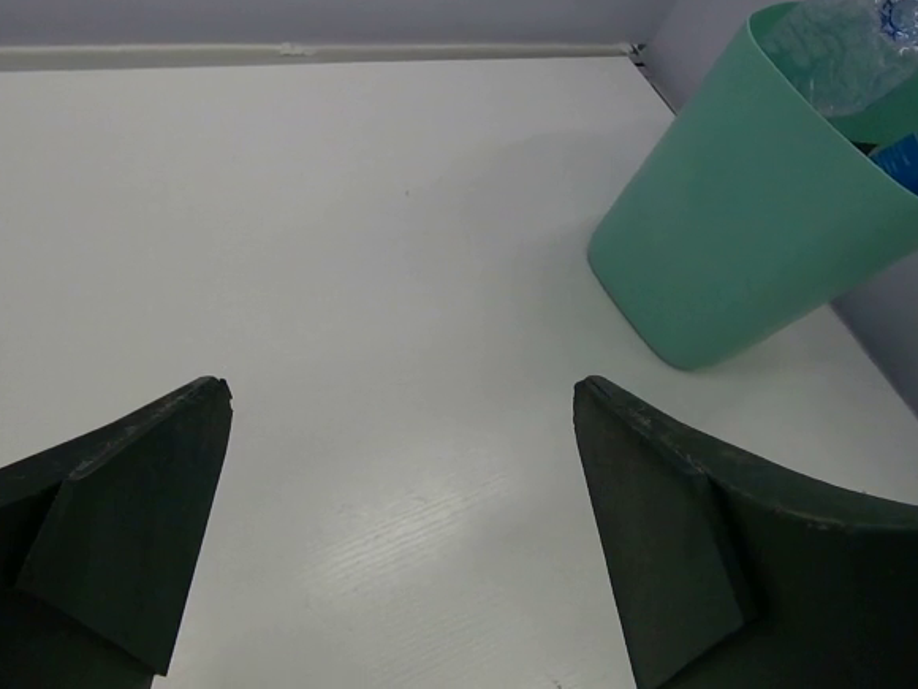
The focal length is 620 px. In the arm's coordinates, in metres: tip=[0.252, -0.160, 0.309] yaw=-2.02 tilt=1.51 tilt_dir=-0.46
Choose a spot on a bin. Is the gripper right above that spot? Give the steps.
Bin: at (739, 230)
Going straight down, the gripper lands at: (276, 613)
Offset right in the image ≈ 0.300 m
Offset up in the image ≈ 0.258 m
Image right, in the arm's axes = (cos(yaw), sin(yaw)) = (cos(-2.02), sin(-2.02)) = (-0.434, -0.901)
Image up, in the arm's axes = (-sin(yaw), cos(yaw)) = (0.901, -0.434)
Move = offset right × image right + offset up × image up = 0.300 × (-0.434, -0.901) + 0.258 × (0.901, -0.434) = (0.102, -0.382) m
Target = tip + move = (0.252, -0.160) + (0.102, -0.382) = (0.354, -0.542) m
Length of the move = √(0.102² + (-0.382)²) = 0.395 m
Lined up (within 0.02 m)? 0.395 ≥ 0.02, so no
